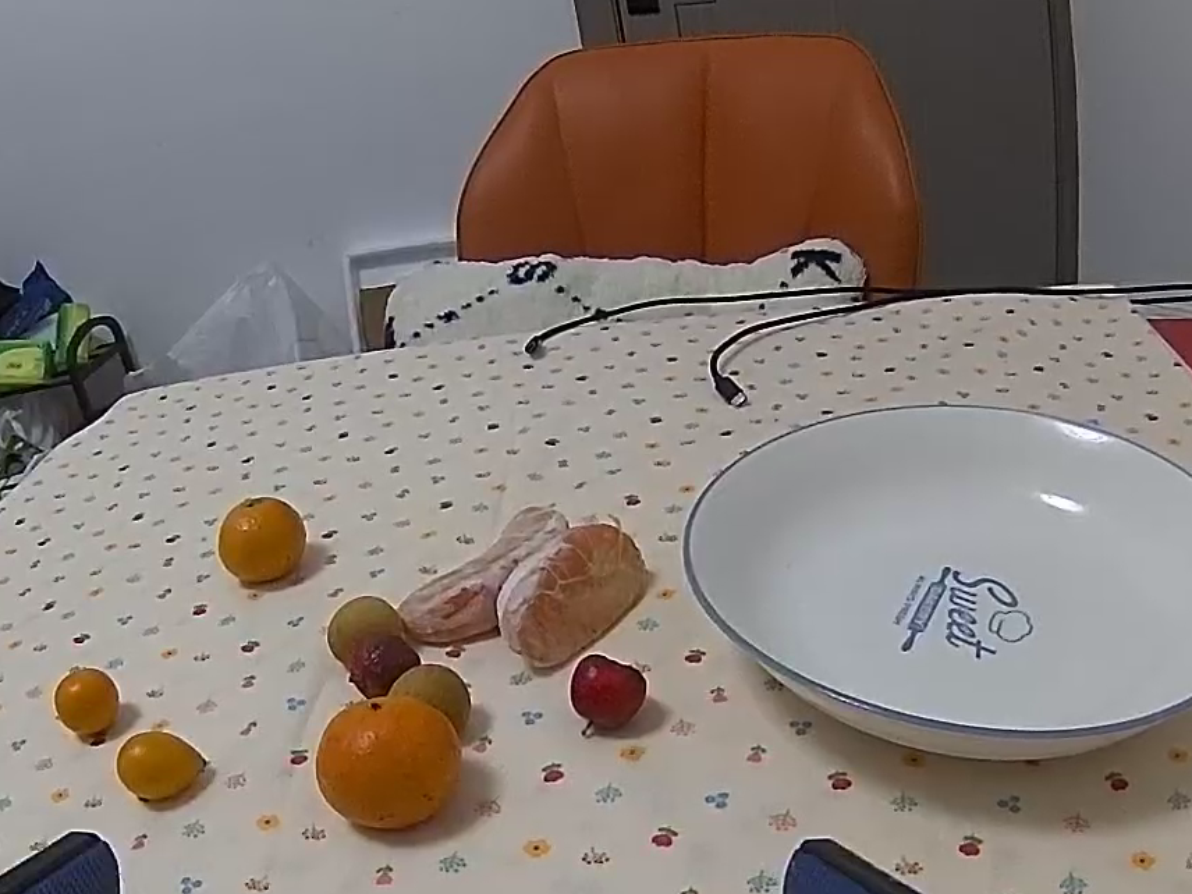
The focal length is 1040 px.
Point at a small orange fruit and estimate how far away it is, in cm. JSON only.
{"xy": [389, 759], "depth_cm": 30.3}
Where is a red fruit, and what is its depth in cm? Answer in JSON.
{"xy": [606, 689], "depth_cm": 32.6}
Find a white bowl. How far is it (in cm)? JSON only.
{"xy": [954, 577], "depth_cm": 35.6}
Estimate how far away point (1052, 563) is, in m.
0.347
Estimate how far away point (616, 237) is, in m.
1.016
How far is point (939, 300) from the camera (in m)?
0.610
